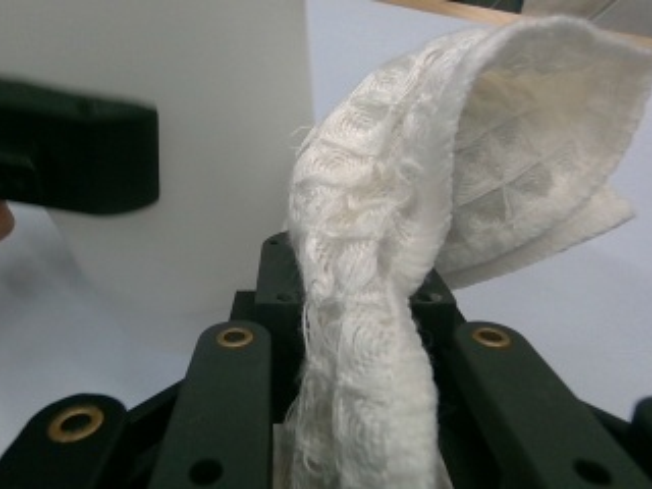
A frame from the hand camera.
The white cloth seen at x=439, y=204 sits 7.7cm from the camera.
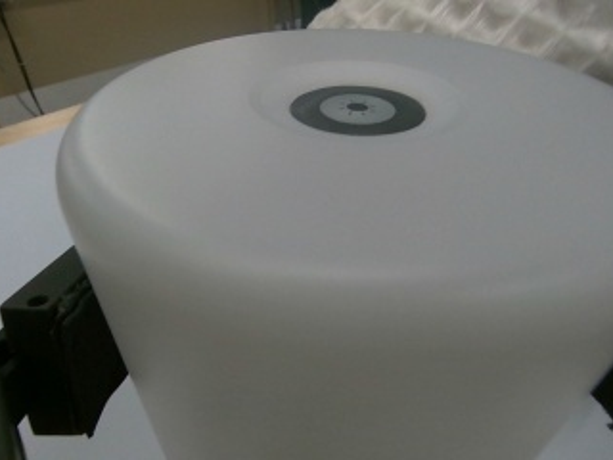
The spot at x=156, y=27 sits 148.4cm from the camera.
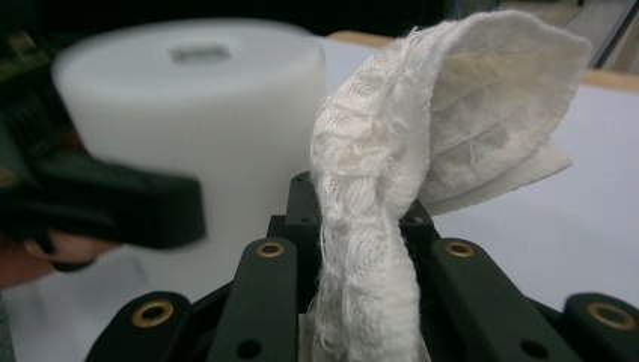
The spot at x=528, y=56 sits 9.5cm from the camera.
